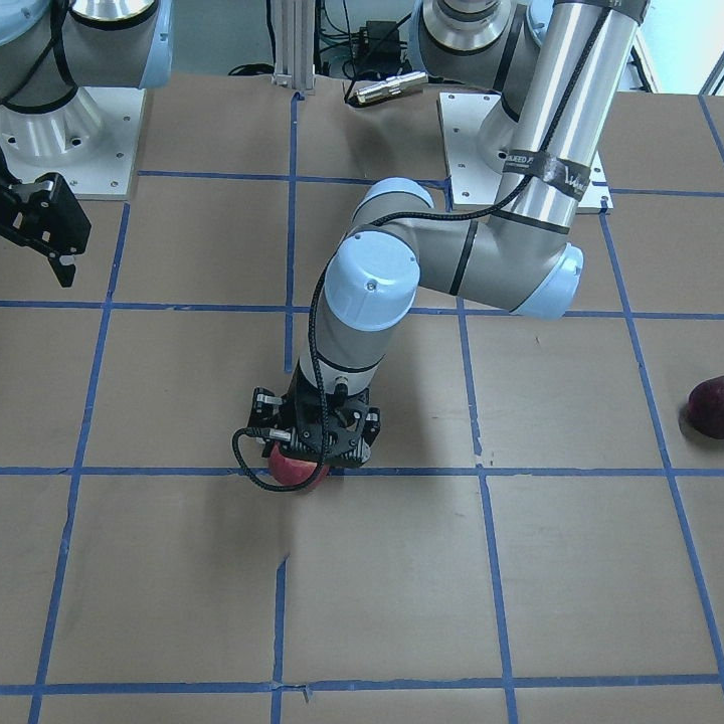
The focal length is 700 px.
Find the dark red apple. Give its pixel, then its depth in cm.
(719, 407), 85.0 cm
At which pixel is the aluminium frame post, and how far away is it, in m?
(292, 21), 1.090 m
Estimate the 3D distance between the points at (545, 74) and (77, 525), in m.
0.68
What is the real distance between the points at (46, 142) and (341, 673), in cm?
84.2
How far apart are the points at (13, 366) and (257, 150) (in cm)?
49.6
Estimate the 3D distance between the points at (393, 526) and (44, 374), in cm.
48.5
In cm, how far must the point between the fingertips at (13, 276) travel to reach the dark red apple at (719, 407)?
78.8
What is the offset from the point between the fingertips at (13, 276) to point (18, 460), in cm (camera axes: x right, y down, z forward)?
-11.7, 18.7, 26.2
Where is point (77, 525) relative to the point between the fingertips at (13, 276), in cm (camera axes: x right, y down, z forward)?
-3.2, 25.7, 22.5
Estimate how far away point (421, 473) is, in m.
0.86
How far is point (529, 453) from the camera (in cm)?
87.9
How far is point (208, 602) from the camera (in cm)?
77.1
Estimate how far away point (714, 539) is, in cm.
83.5
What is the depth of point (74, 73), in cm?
93.8
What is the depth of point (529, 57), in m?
0.94
